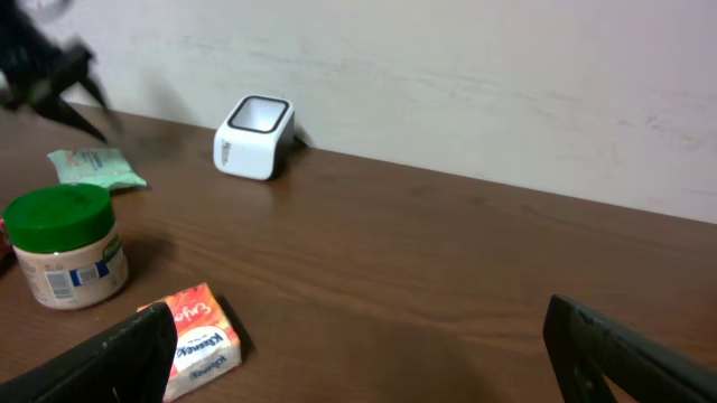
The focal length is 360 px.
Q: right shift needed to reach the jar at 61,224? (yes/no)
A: no
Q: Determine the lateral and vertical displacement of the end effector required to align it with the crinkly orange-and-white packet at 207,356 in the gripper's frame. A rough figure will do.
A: Shift 10 cm left and 12 cm down.
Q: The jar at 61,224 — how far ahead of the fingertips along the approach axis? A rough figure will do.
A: The jar at 61,224: 15 cm.
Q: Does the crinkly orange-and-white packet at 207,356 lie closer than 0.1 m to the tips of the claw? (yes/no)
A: no
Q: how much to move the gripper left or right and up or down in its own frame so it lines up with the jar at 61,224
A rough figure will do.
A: Go 21 cm left and 5 cm down.
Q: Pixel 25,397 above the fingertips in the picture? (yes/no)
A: No.
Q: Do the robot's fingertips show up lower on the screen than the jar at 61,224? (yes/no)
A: Yes.
